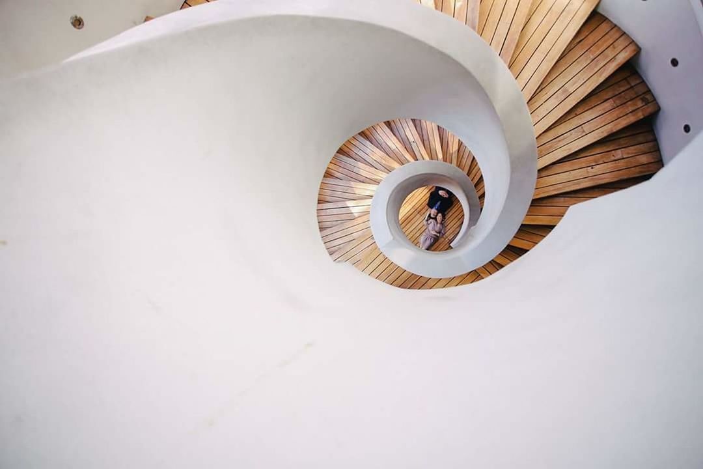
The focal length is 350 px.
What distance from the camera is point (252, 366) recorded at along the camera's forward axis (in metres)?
1.00

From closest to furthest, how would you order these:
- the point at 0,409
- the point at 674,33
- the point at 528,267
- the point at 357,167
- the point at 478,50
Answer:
the point at 0,409 → the point at 528,267 → the point at 478,50 → the point at 674,33 → the point at 357,167

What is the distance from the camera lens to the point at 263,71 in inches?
63.9

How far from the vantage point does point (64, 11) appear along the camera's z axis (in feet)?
7.98

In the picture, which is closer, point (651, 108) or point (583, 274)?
point (583, 274)

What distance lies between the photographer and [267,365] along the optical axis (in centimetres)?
102

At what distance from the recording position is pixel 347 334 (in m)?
1.24

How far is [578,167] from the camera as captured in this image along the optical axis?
3719 mm

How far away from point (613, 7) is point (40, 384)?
463 cm

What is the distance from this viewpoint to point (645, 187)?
1166 millimetres

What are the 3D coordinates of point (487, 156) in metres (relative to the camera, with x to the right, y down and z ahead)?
(1.40, -0.80, 3.63)

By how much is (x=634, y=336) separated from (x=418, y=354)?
547 mm

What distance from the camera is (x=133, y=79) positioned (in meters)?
1.05

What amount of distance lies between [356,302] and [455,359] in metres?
0.61

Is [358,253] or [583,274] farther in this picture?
[358,253]

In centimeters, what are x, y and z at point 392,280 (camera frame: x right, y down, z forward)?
(71, 79, 607)

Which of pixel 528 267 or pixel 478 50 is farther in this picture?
pixel 478 50

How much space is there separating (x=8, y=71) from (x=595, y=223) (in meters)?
3.21

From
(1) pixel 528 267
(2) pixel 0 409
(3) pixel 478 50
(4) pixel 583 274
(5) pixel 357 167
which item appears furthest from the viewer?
(5) pixel 357 167

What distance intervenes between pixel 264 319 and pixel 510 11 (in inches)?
138

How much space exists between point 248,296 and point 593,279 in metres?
1.06

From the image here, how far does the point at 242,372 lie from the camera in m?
0.97

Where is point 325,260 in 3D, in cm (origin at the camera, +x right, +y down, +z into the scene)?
(-15, 15, 205)
